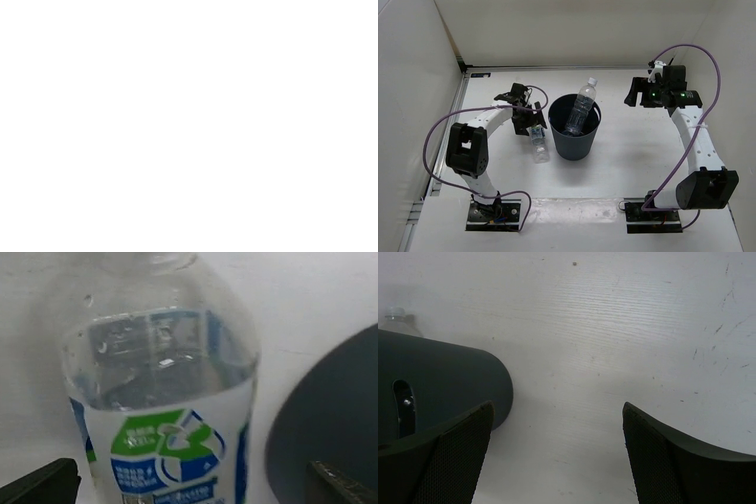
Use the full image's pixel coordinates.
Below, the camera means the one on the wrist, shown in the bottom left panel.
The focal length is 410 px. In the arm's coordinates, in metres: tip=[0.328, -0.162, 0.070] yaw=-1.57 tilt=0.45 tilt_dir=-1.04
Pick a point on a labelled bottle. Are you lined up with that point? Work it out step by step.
Labelled bottle: pixel (165, 462)
Spot straight below the gripper: (188, 469)
Gap right in the image ~ -0.011 m
Gap up in the image ~ 0.014 m
Image right, in the arm's axes = (cos(yaw), sin(yaw)) = (cos(-1.57), sin(-1.57)) = (0.001, -1.000)
Image up, in the arm's axes = (-sin(yaw), cos(yaw)) = (1.000, 0.001)
Move = gap right * image right + gap up * image up = -0.011 * (0.001, -1.000) + 0.014 * (1.000, 0.001) = (0.014, 0.011) m
Target = tip + move = (0.328, -0.162) + (0.014, 0.011) = (0.342, -0.151) m
Length of the move = sqrt(0.014**2 + 0.011**2) = 0.018 m
Lined up (within 0.02 m)? 0.018 < 0.02, so yes
